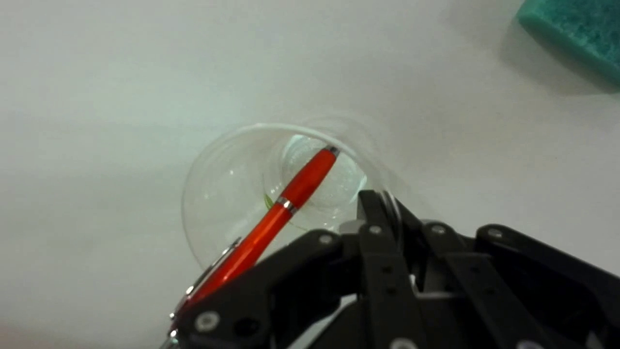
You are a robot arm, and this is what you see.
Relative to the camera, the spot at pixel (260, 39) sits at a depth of 8 in.
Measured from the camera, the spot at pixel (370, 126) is 8 in away.
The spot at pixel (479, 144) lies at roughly 8 in from the camera.
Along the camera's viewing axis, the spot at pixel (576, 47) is 7 in out.
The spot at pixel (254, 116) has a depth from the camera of 8 in.
